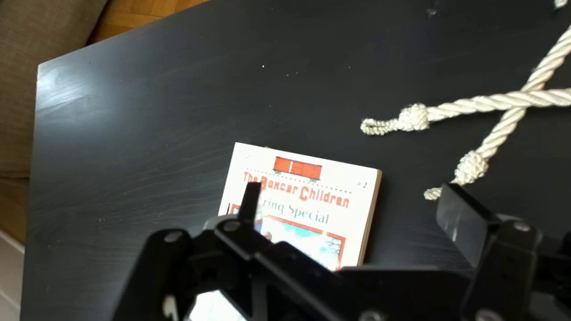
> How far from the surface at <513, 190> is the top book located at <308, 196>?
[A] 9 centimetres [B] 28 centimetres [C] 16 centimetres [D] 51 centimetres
[C] 16 centimetres
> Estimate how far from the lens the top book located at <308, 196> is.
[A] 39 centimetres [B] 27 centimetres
[B] 27 centimetres
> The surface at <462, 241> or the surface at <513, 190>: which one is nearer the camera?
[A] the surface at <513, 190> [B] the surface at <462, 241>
[B] the surface at <462, 241>
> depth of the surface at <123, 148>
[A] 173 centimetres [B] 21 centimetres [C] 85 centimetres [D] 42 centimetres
[D] 42 centimetres
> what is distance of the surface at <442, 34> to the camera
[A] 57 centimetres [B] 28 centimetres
[B] 28 centimetres
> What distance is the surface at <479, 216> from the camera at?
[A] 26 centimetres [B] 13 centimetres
[B] 13 centimetres
